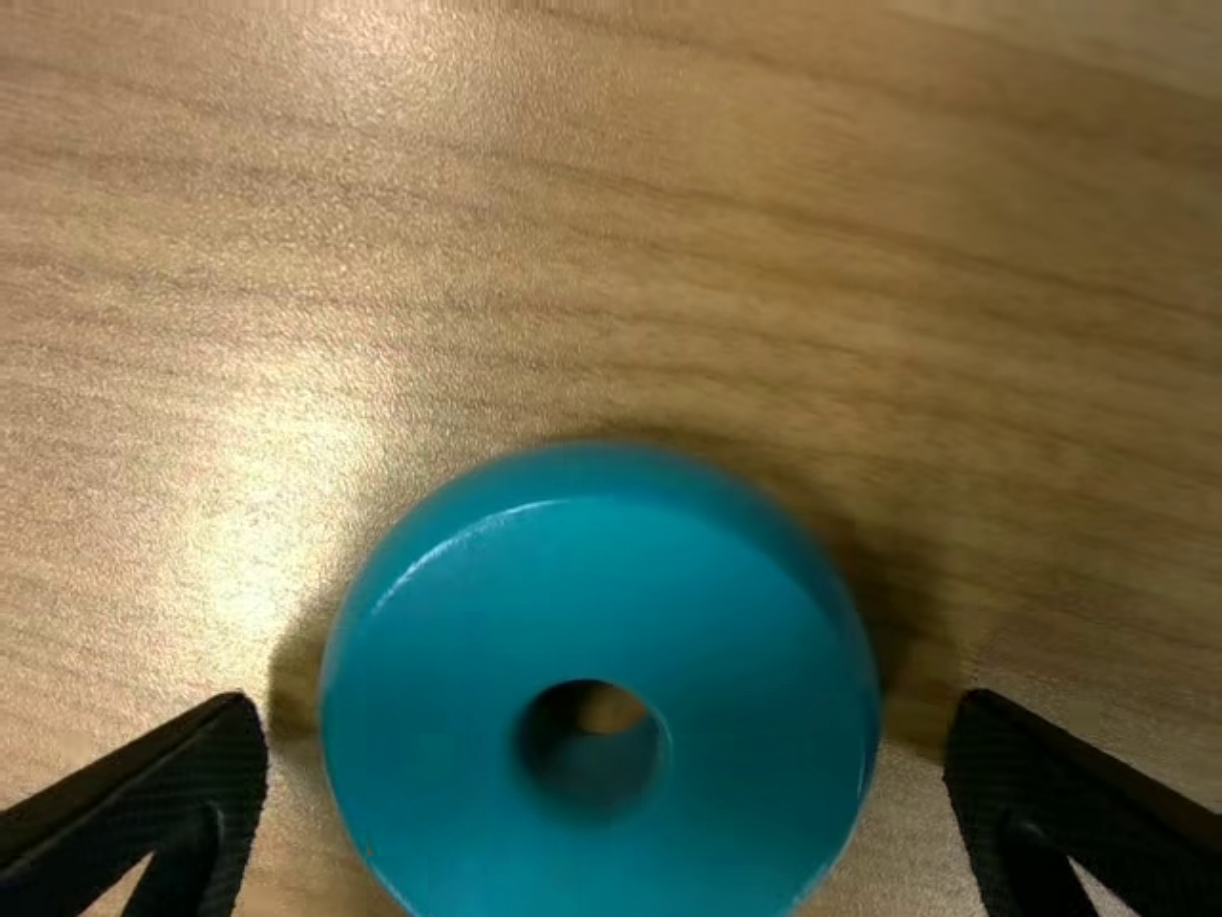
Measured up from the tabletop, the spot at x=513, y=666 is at 20 mm.
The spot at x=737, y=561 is 20 mm above the tabletop.
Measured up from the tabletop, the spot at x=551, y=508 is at 20 mm.
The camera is 90 mm above the tabletop.
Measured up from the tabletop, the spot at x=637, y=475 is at 17 mm.
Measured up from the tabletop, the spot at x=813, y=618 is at 19 mm.
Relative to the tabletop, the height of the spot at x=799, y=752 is 20 mm.
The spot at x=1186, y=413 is 0 mm above the tabletop.
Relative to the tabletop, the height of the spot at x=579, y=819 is 19 mm.
